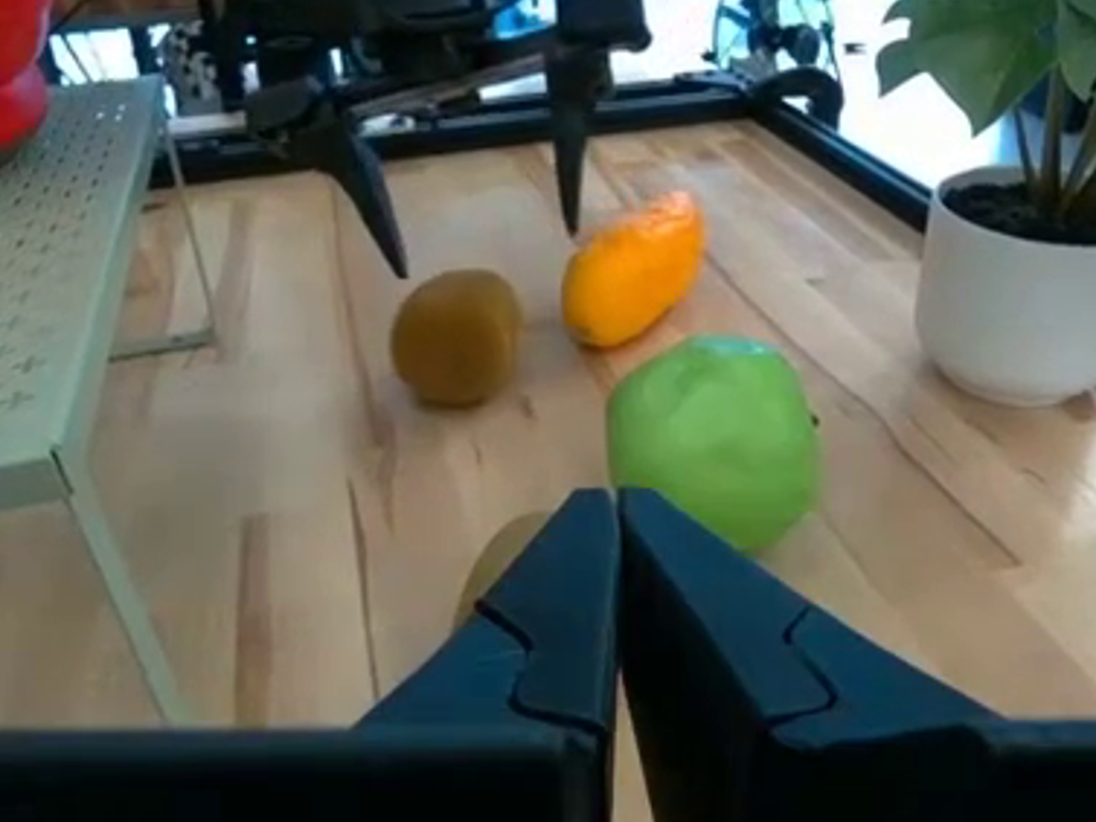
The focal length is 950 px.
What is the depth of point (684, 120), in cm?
78.2
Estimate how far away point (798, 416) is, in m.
0.318
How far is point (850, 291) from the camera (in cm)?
52.0
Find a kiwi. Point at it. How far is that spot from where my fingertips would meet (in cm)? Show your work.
Where the fingertips would meet: pixel (631, 538), depth ~ 10.9 cm
Kiwi: pixel (454, 332), depth ~ 42.2 cm
Ahead = object depth - fingertip depth = 42.2 - 10.9 = 31.3 cm
Right of the fingertips ~ -4.8 cm
Down from the fingertips ~ -3.9 cm
Distance = sqrt(ahead**2 + right**2 + down**2) = sqrt(31.3**2 + (-4.8)**2 + (-3.9)**2) = 31.9 cm
